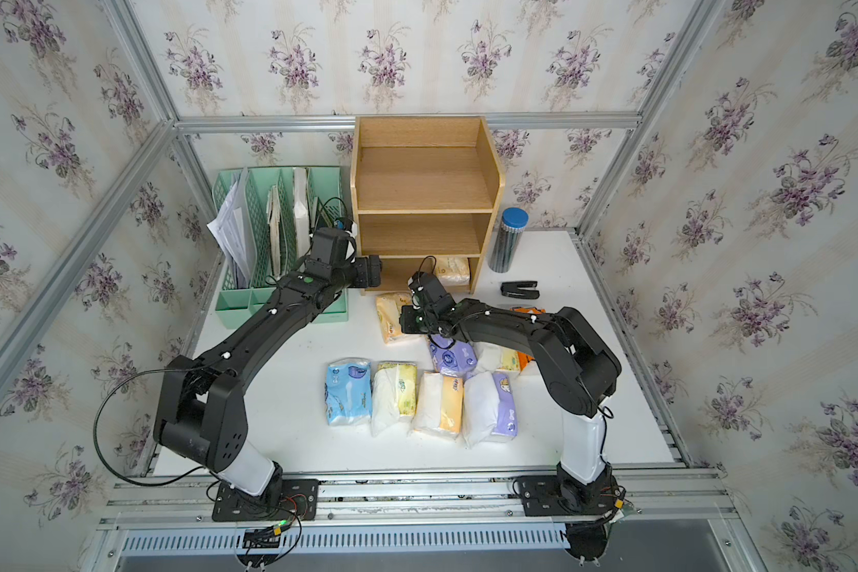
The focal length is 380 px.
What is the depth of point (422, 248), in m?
0.949
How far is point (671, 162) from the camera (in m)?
0.906
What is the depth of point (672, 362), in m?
0.917
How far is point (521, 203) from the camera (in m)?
1.210
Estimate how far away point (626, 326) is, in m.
1.069
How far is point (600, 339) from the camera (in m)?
0.542
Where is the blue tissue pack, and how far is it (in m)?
(347, 376), 0.861 m
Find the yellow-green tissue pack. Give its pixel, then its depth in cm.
(393, 382), 84.8 cm
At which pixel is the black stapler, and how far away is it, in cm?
(519, 289), 106.4 cm
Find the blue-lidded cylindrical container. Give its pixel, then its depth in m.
(514, 221), 0.990 m
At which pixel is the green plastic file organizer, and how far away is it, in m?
(268, 218), 0.961 m
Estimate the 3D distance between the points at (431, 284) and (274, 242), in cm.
47.5
